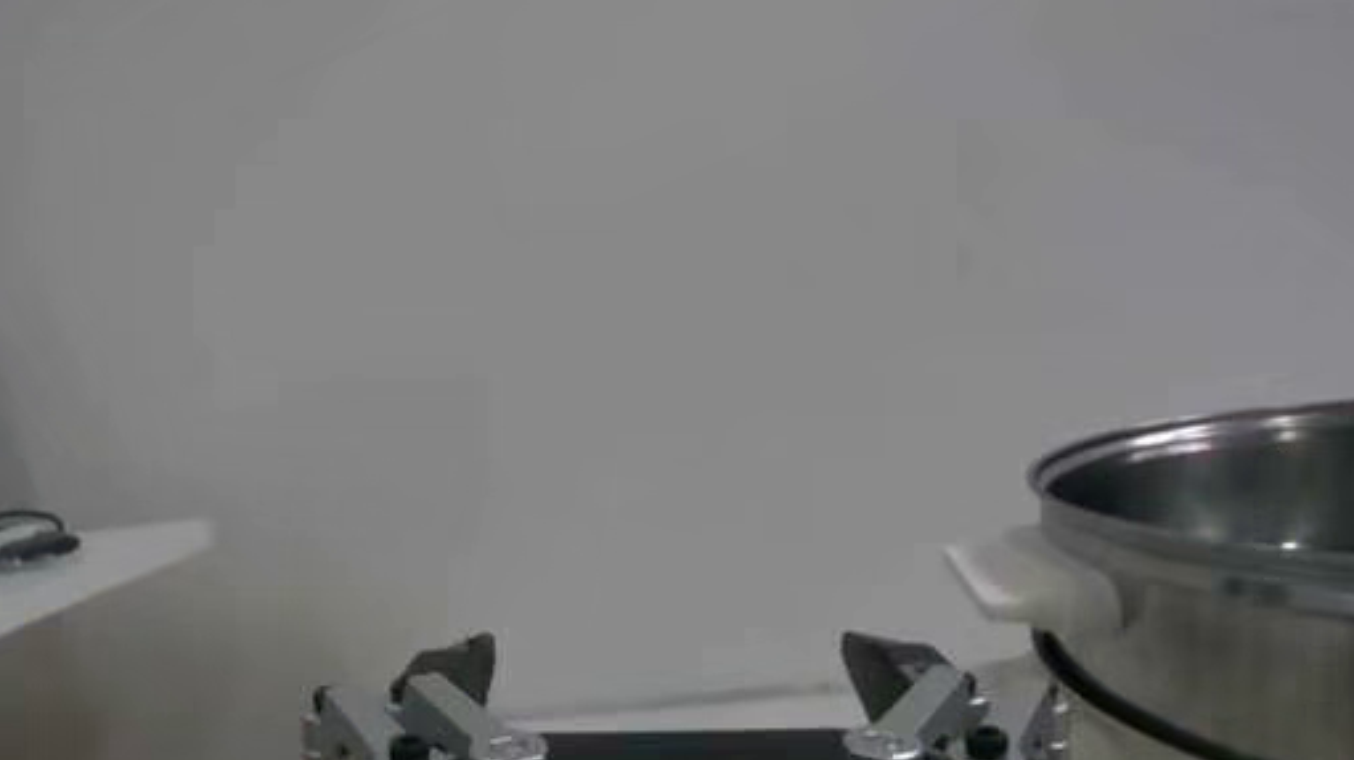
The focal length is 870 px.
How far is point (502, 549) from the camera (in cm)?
71.5
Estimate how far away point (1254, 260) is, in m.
0.620
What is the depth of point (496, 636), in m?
0.725
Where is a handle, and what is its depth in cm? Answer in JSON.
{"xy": [1037, 586], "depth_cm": 31.3}
